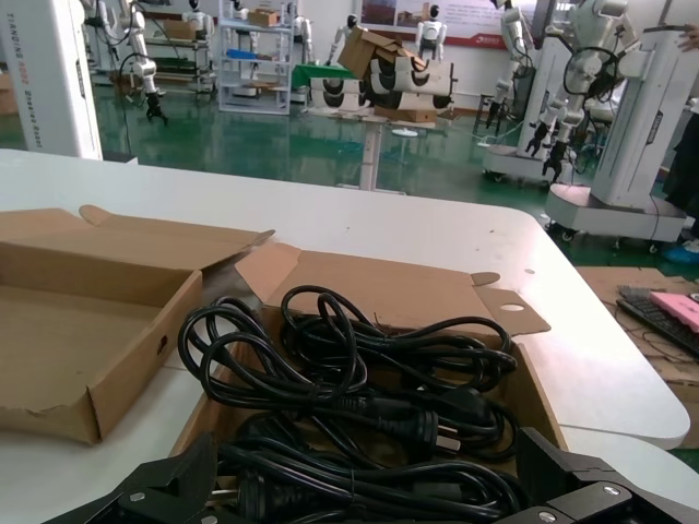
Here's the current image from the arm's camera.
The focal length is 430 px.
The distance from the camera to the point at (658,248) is 285.7 cm.
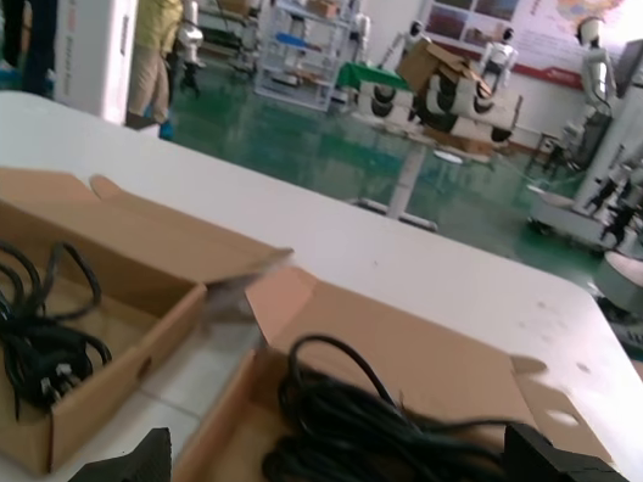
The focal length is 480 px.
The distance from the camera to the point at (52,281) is 46.2 cm.
